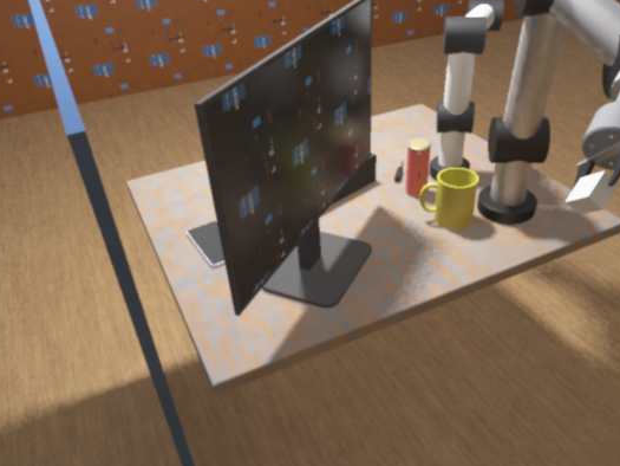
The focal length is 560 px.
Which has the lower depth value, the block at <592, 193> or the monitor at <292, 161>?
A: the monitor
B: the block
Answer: B: the block
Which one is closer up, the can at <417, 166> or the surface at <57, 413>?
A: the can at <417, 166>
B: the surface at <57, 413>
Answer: A: the can at <417, 166>
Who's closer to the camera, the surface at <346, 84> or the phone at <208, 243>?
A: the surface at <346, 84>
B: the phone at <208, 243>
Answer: A: the surface at <346, 84>
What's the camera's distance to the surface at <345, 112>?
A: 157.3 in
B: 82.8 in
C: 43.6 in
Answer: C: 43.6 in
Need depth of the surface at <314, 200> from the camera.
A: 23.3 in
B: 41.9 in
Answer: B: 41.9 in
